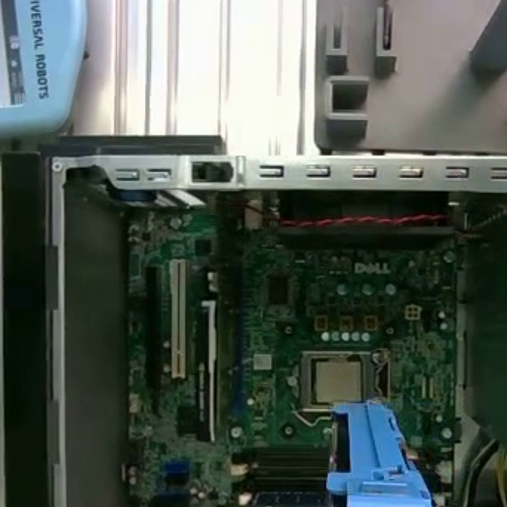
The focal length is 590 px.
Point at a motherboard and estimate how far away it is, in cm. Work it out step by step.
Pixel: (258, 331)
Opposite edges: (130, 371), (456, 380)
Span in pixels = √((456 - 130)² + (380 - 371)²) = 326 px
Real span ≈ 24.2 cm
Distance = focal length · real span / span in pixels = 590 · 24.2 / 326 = 43.8 cm
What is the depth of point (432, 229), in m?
0.29
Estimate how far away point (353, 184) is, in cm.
27.7
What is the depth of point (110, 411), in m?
0.40
